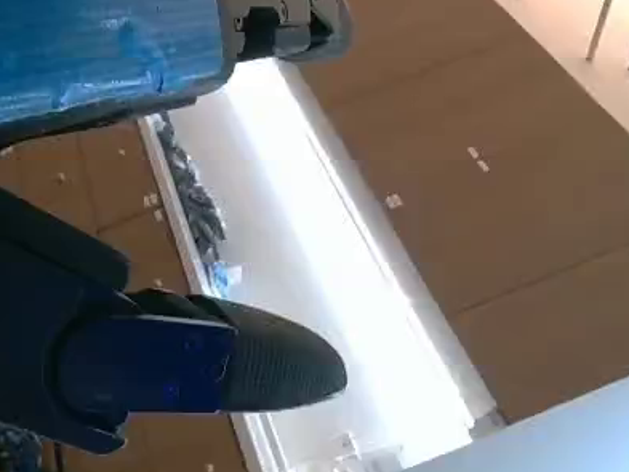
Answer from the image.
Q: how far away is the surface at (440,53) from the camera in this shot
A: 2345 millimeters
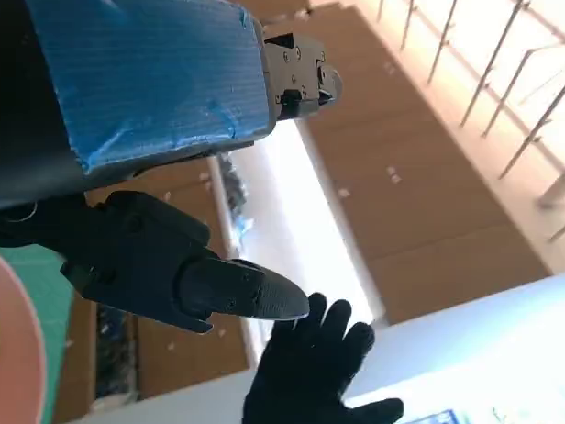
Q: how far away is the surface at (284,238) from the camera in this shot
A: 2245 millimeters
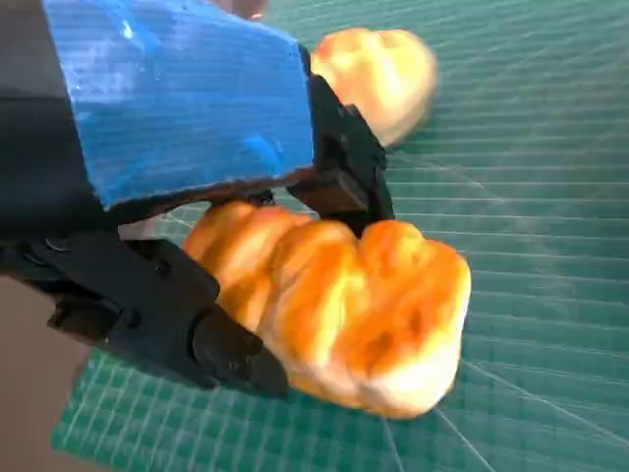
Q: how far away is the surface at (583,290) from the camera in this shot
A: 149 millimeters
